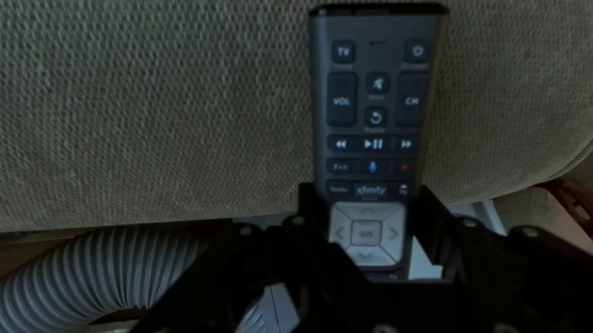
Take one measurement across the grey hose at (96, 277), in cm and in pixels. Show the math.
Physical span ~ 11.5 cm
Opposite edges: (83, 235), (107, 313)
Span in the image = sqrt((107 - 83)**2 + (313 - 235)**2) = 82 px
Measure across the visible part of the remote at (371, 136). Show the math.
Physical span ~ 4.4 cm
Opposite edges: (313, 137), (425, 136)
Span in the image = sqrt((425 - 313)**2 + (137 - 136)**2) = 112 px
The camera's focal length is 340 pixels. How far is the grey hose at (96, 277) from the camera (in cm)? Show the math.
Depth = focal length * physical span / span in the image = 340 * 11.5 / 82 = 47.7 cm
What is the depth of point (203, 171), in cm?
18.3
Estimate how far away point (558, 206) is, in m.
0.806
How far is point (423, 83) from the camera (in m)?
0.124
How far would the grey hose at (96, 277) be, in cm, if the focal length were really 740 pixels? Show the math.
Depth = focal length * physical span / span in the image = 740 * 11.5 / 82 = 103.8 cm
